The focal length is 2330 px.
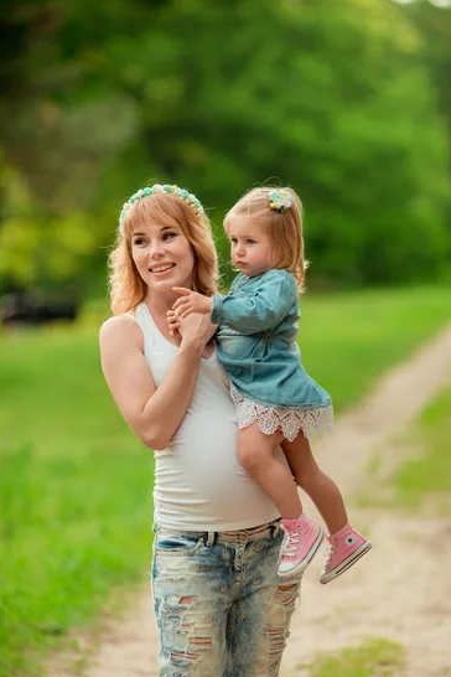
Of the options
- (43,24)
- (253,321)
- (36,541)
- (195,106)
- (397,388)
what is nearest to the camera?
(253,321)

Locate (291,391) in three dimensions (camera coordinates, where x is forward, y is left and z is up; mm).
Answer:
(6184, -176, -140)

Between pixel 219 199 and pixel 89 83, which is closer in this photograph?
pixel 89 83

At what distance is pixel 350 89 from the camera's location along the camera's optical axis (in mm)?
76979

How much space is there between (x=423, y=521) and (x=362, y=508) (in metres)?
0.79

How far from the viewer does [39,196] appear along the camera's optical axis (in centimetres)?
4321

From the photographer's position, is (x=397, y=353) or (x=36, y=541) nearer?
(x=36, y=541)

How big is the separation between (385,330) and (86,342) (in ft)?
20.9

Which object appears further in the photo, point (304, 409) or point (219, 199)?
point (219, 199)

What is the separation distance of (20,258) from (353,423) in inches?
2064

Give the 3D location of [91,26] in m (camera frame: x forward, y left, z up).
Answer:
(40.76, 2.36, 5.46)

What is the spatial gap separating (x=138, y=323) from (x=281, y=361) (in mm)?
428

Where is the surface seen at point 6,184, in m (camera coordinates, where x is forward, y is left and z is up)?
(59.61, 5.60, 3.95)

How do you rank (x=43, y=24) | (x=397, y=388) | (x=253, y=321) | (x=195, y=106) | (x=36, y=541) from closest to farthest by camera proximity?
1. (x=253, y=321)
2. (x=36, y=541)
3. (x=397, y=388)
4. (x=43, y=24)
5. (x=195, y=106)

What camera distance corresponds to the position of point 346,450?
73.5 ft

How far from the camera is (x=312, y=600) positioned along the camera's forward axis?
12.8 m

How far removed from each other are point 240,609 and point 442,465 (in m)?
14.2

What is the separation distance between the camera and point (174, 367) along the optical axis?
604 centimetres

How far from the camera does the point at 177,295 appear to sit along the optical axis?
254 inches

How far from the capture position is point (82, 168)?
142 feet

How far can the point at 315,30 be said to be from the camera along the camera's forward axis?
7004cm

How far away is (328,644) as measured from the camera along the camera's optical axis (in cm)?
1119

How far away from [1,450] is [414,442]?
209 inches
